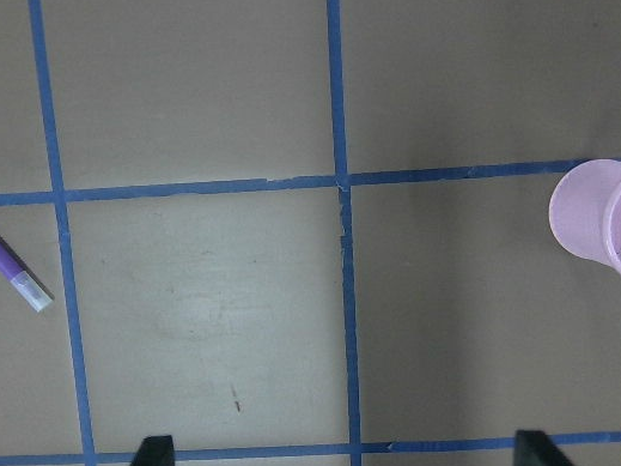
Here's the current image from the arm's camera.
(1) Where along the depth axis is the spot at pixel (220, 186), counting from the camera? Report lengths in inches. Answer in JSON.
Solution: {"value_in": 18.3}
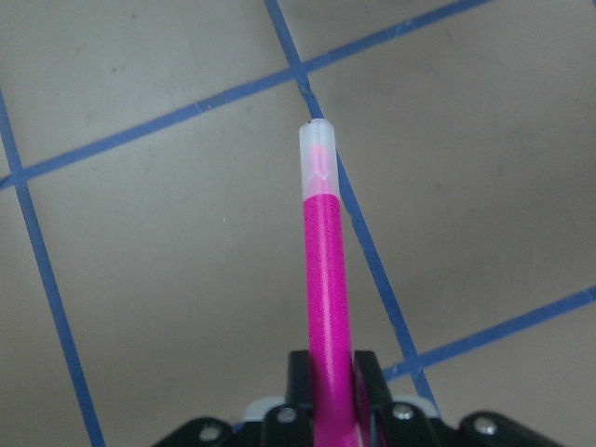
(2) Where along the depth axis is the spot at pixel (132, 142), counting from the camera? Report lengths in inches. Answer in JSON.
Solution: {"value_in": 13.7}
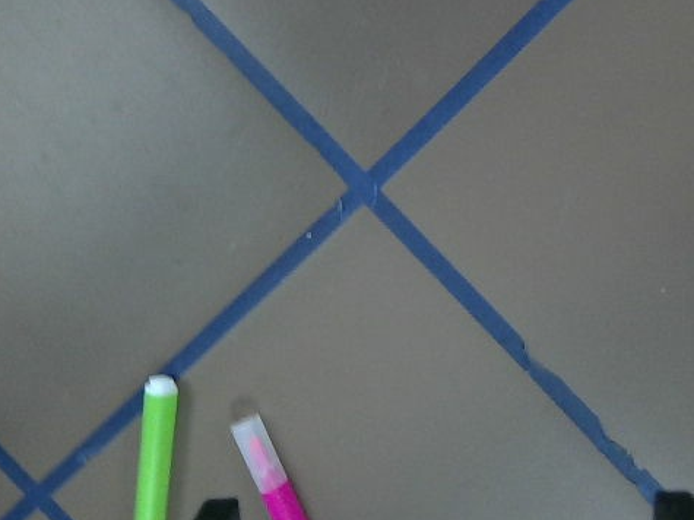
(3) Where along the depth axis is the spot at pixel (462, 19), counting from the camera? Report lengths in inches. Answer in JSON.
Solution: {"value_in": 12.0}
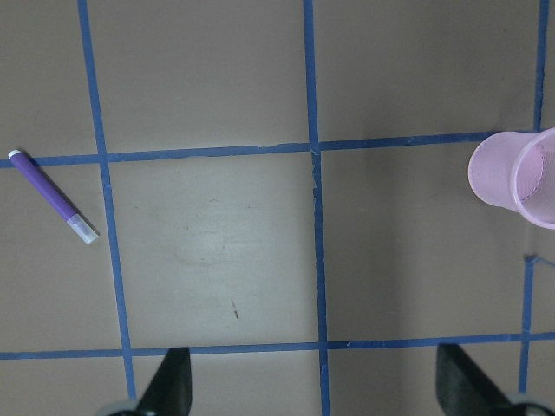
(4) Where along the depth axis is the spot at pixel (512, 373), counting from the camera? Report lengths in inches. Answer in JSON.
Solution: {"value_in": 19.2}
